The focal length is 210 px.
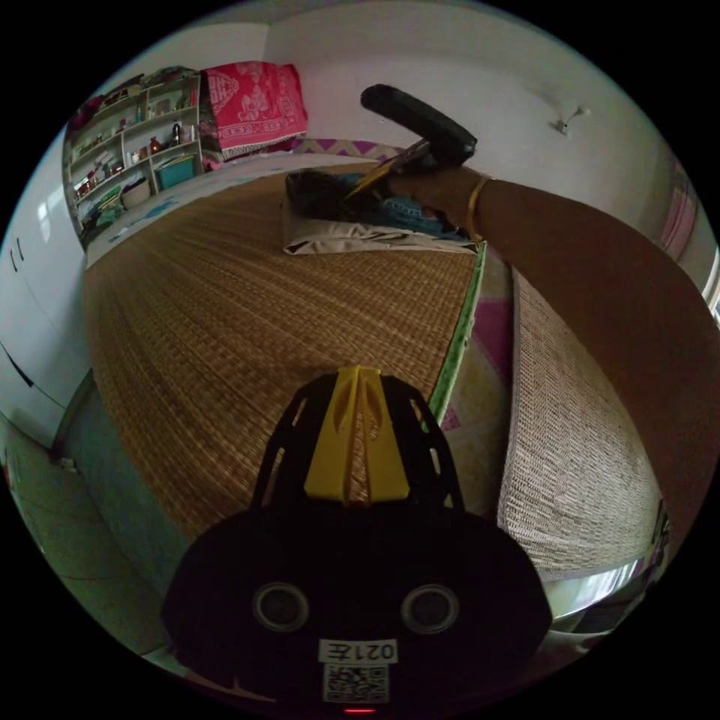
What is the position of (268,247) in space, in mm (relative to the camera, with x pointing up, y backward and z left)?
(221, -336, 179)

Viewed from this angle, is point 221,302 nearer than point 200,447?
No

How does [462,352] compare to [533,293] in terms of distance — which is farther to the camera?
[533,293]

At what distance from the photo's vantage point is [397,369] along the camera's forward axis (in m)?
0.239

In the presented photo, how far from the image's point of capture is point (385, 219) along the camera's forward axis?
33.0cm

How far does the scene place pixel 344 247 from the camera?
1.117ft

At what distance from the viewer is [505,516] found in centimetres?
16.6

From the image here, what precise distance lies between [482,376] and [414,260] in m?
0.236

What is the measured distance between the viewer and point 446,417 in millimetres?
237

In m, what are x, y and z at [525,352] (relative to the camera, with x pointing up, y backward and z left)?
(0.025, -0.296, -0.267)

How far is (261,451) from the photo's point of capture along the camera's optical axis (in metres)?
0.175

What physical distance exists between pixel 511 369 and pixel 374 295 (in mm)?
239

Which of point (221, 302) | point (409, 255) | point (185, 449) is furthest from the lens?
point (409, 255)

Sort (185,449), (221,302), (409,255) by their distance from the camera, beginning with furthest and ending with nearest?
1. (409,255)
2. (221,302)
3. (185,449)

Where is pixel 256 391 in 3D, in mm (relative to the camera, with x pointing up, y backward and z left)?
(-25, -204, 112)

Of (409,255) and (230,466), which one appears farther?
(409,255)

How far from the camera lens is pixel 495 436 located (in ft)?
0.747

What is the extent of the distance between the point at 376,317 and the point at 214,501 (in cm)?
27.8

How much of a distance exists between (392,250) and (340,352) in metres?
0.250

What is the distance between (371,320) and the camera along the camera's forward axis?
273 mm

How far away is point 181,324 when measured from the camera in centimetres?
23.1

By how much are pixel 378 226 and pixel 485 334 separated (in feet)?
0.870

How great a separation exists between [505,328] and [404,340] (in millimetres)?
216
